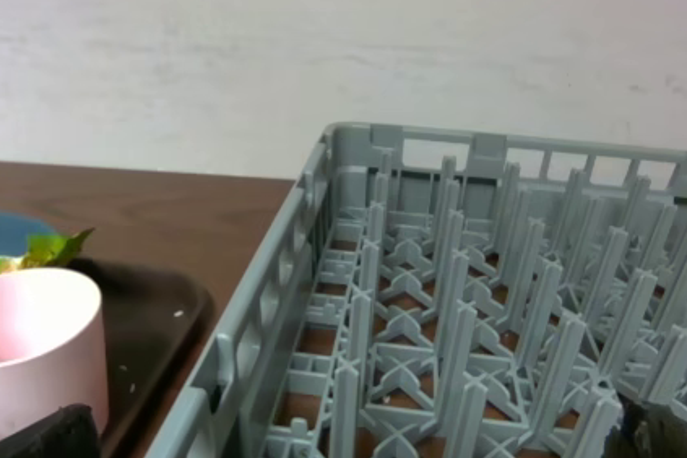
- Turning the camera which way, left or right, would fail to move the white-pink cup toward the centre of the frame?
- Right.
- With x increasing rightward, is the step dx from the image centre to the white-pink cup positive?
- No.
